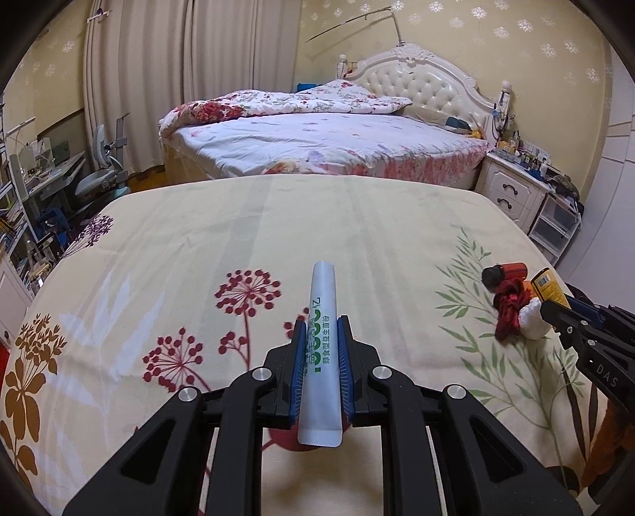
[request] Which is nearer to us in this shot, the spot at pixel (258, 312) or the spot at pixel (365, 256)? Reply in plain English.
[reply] the spot at pixel (258, 312)
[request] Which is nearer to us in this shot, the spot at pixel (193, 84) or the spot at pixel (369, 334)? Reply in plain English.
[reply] the spot at pixel (369, 334)
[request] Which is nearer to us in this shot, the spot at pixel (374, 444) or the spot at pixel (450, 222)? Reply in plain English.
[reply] the spot at pixel (374, 444)
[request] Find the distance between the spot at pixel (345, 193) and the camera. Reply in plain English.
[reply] 34.4cm, roughly.
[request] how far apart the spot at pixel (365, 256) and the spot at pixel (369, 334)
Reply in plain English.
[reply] I'd say 9.1cm.
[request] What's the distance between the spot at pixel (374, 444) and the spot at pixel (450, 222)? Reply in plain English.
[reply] Somewhere around 30.1cm.
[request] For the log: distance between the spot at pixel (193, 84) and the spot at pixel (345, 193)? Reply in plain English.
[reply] It comes to 257.0cm.
